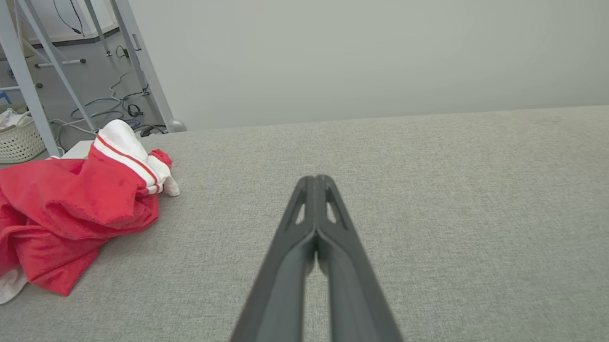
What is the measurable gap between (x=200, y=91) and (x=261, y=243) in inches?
20.98

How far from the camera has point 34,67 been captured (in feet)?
6.968

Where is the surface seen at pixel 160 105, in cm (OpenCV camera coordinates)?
(-35.1, -16.0, 72.3)

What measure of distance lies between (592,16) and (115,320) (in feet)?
2.754

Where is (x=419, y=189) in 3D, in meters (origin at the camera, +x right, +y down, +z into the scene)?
(0.119, 0.019, 0.312)

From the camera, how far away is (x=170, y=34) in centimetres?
61.6

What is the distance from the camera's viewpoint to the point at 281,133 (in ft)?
1.462

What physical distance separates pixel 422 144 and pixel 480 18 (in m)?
0.346

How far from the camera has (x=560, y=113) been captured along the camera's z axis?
1.447ft

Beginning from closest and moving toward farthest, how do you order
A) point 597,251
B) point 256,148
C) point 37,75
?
point 597,251
point 256,148
point 37,75

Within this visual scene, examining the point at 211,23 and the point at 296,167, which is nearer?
the point at 296,167

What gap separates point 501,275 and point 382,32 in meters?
0.492

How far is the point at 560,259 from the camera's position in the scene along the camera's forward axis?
239mm

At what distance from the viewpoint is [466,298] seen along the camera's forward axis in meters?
0.223

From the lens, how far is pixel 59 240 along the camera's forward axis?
0.245 metres

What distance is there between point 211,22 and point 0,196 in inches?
18.50

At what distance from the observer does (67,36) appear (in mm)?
2276

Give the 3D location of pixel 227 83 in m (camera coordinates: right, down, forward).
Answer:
(-0.177, -0.201, 0.677)

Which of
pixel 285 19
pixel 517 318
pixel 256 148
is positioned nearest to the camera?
pixel 517 318

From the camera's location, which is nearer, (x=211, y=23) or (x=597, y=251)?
(x=597, y=251)

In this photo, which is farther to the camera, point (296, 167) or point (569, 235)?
point (296, 167)

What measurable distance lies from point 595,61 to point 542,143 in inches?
15.55

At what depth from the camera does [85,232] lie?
0.246m
